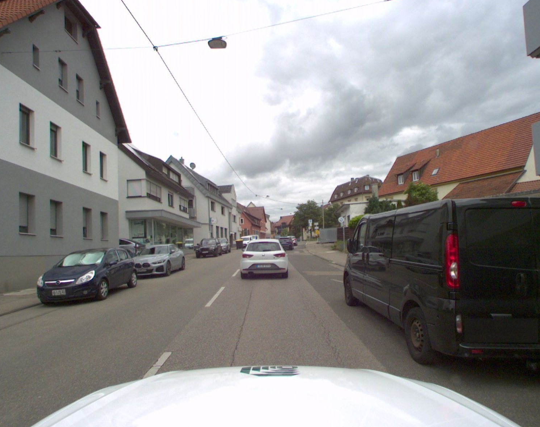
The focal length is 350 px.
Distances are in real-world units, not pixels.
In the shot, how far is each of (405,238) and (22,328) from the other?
7272 mm

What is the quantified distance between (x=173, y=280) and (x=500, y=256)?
11.7 metres

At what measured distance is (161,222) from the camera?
1219 inches

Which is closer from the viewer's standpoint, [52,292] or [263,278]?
[52,292]

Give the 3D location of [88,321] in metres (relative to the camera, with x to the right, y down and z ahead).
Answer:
(-3.65, 2.15, 6.87)

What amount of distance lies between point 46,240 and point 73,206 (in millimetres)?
2537

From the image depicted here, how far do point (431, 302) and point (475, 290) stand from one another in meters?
0.43

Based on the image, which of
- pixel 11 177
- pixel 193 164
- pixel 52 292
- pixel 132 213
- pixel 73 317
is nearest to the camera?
pixel 73 317

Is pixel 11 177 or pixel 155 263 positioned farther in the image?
pixel 155 263

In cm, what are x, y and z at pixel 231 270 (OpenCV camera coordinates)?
(-186, 268, 1655)

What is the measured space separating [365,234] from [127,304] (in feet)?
20.0

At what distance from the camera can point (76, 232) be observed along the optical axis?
16117mm

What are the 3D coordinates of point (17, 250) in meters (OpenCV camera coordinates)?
(-8.89, 1.28, 12.14)

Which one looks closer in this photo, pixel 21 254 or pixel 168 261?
pixel 21 254

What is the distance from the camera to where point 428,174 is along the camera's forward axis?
4567cm

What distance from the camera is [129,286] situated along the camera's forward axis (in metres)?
12.0

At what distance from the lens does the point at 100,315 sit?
7.39 m

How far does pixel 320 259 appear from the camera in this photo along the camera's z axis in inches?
892

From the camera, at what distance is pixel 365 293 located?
6157mm

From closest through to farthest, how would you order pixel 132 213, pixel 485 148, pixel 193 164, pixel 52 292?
pixel 52 292, pixel 132 213, pixel 485 148, pixel 193 164

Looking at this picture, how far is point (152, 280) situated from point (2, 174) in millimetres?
6238

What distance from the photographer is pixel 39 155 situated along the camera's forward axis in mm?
13795

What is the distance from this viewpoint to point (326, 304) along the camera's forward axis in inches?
301
